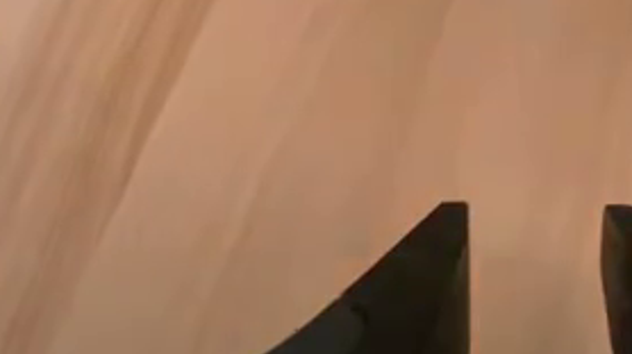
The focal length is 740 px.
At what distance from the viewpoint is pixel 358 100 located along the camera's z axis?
0.14 metres

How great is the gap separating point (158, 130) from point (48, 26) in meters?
0.04

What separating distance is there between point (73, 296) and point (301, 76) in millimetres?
56

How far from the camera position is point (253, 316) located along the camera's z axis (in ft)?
0.44

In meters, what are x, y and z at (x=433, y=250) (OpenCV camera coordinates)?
(0.014, 0.009, 0.086)

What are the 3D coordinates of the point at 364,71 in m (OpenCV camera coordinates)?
(0.010, -0.021, 0.147)

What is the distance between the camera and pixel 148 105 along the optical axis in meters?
0.15

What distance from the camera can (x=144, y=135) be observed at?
0.15 m

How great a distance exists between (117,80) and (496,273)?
0.08m

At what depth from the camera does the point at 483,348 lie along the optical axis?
124 mm

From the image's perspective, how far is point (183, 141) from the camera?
0.485 ft

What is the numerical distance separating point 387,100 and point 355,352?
0.09 meters

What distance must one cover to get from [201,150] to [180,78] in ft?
0.05

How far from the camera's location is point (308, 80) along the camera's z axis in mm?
148

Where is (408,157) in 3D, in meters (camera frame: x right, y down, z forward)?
(0.018, -0.004, 0.139)

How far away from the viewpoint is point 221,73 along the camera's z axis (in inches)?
5.98

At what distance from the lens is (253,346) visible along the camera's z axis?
13.2 cm

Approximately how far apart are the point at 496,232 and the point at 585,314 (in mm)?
21
